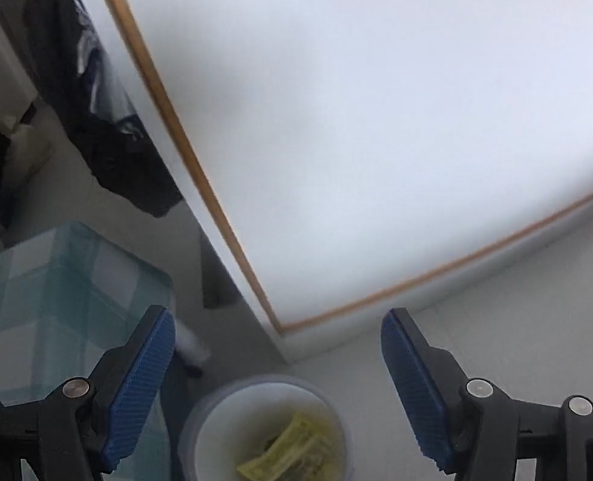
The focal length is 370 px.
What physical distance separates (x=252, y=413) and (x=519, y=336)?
49.9 cm

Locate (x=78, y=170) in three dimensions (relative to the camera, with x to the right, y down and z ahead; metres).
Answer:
(-0.883, -0.276, 1.314)

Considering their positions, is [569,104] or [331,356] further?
[331,356]

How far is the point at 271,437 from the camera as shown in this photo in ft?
1.827

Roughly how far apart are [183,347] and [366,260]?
0.981 feet

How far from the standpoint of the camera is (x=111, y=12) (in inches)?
7.78

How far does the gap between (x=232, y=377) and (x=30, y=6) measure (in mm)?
696

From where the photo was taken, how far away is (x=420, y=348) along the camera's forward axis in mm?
93

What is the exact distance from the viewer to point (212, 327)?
0.759 meters

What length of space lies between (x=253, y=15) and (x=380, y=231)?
30.5 centimetres

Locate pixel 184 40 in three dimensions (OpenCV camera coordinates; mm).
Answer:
(-80, -144, 232)

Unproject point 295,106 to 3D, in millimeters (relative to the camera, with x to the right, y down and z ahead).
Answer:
(0, -113, 302)

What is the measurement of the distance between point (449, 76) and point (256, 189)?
22.1cm

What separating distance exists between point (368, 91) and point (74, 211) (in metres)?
1.186

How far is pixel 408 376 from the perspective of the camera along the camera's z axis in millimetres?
93

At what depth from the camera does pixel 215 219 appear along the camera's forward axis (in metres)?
0.369

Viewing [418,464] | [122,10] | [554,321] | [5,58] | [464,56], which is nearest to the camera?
[122,10]

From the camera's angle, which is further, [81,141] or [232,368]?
[232,368]

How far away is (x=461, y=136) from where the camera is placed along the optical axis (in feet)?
1.245

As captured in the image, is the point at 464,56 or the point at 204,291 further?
the point at 204,291

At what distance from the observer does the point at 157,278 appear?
1.684 ft

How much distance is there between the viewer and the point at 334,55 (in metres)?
0.275

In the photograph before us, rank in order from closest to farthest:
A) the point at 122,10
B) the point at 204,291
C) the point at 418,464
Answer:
the point at 122,10 < the point at 418,464 < the point at 204,291
